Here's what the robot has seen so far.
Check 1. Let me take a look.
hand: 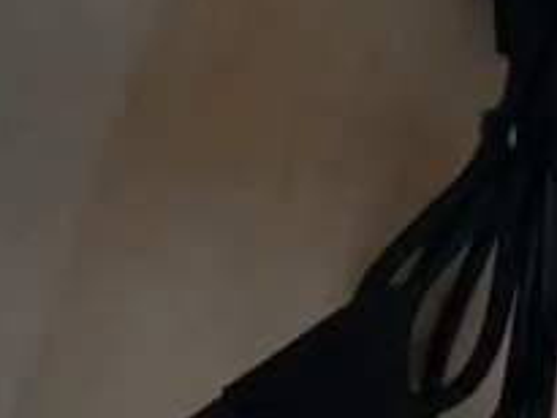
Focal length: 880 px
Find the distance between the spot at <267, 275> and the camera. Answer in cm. 15.4
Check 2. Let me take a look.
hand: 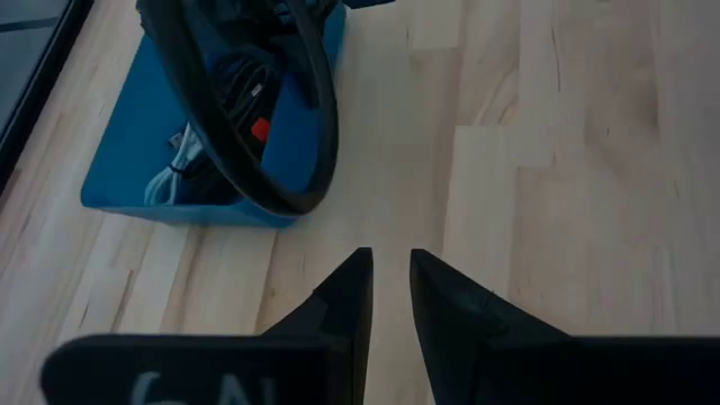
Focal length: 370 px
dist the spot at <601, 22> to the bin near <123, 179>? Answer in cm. 43.7
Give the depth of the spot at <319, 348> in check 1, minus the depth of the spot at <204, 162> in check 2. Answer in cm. -23.3
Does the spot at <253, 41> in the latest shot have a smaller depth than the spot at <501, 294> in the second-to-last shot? no
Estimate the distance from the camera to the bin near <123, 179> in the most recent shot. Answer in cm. 33.4
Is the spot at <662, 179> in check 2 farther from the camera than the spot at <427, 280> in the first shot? yes
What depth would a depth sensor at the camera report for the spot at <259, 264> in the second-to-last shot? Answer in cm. 15.3
